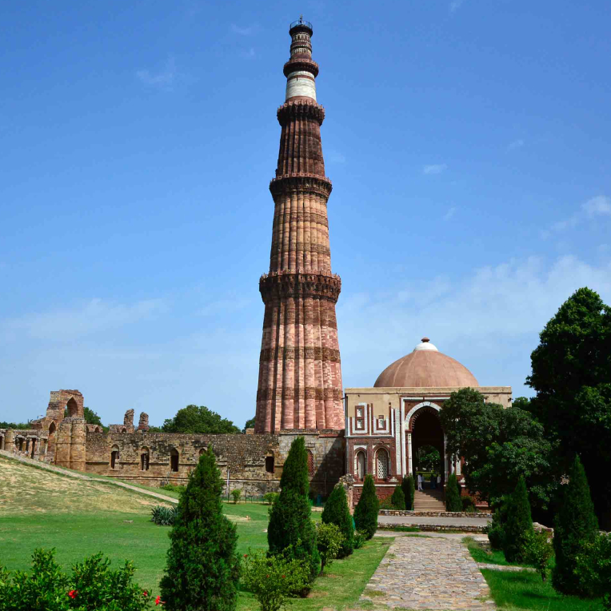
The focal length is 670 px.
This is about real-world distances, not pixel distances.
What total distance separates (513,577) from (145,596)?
8.72 m

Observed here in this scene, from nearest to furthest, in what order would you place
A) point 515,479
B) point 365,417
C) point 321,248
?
point 515,479
point 365,417
point 321,248

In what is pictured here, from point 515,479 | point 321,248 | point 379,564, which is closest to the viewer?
point 379,564

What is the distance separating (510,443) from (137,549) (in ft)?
42.3

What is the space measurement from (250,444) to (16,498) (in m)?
15.0

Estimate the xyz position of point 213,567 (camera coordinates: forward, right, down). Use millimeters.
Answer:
(7492, -1035, 2936)

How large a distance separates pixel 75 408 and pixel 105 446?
5060 millimetres

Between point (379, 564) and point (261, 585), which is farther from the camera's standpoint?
point (379, 564)

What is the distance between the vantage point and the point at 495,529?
52.2 feet

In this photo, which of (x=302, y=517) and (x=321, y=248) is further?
(x=321, y=248)

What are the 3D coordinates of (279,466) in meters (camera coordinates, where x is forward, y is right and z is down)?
(35.22, -1.37, 8.48)

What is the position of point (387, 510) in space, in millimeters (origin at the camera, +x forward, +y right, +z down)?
(27016, 3313, 8288)

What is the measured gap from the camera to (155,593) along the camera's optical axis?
9552mm

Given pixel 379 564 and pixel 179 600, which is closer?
pixel 179 600

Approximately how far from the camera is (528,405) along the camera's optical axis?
1036 inches

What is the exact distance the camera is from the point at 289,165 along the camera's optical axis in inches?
1588

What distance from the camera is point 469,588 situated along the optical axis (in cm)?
1079

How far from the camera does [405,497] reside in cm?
2975

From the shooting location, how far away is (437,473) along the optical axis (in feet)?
151

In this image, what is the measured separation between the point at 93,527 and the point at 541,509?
14.3 m

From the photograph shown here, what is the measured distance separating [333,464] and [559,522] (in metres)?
23.9

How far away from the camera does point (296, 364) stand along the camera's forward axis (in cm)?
3748

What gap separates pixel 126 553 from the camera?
523 inches
